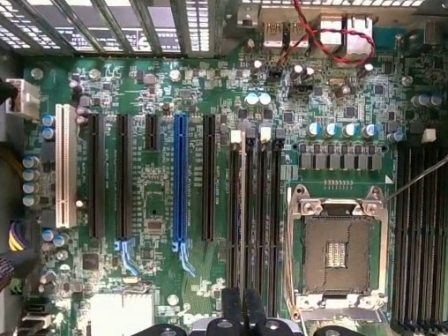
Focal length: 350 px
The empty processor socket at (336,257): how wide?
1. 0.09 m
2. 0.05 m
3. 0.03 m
2. 0.05 m
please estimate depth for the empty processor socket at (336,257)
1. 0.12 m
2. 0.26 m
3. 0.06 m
2. 0.26 m
